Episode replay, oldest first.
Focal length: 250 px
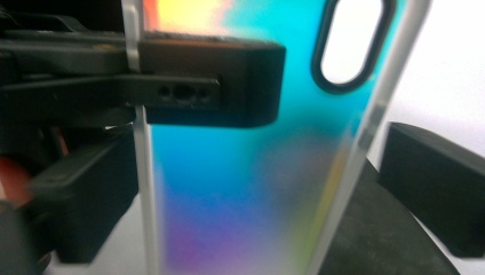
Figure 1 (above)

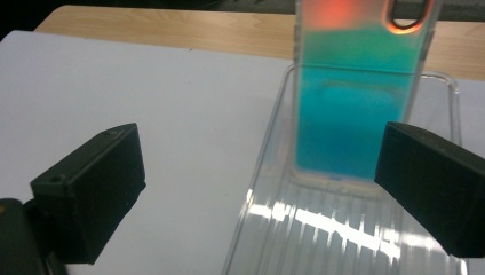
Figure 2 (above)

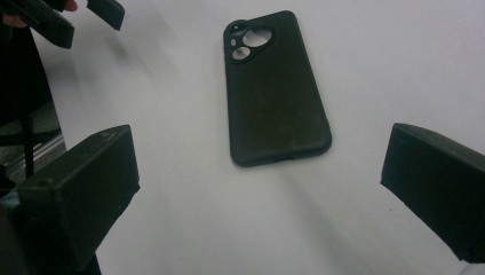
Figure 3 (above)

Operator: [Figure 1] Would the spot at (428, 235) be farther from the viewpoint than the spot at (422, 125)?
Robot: No
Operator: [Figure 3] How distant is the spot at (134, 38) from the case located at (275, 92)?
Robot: Estimated: 219 mm.
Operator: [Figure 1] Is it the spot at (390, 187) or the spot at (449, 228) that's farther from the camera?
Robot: The spot at (390, 187), it's more distant.
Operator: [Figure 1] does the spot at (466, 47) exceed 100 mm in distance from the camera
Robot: Yes
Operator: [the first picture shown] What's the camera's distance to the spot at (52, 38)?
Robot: Close to 67 mm.
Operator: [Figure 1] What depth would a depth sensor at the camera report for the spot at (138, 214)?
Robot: Depth: 221 mm.
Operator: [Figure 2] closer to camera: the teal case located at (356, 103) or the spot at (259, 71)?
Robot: The teal case located at (356, 103) is closer.
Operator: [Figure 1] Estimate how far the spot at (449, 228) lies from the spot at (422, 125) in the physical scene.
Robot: 150 mm or so.
